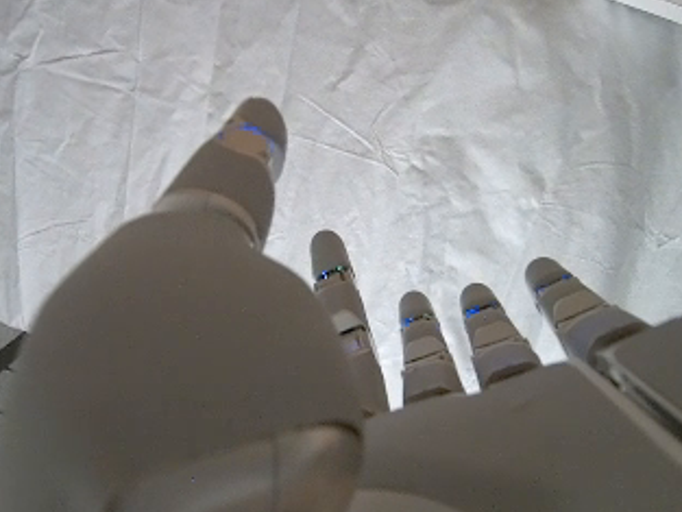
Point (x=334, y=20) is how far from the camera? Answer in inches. 27.5 inches.
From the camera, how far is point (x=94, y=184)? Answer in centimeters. 79.6 centimeters.
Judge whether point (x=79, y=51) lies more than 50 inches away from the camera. No.
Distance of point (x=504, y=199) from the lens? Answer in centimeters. 74.2 centimeters.
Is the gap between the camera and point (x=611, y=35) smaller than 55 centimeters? No.
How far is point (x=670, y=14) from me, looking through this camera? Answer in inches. 26.5 inches.
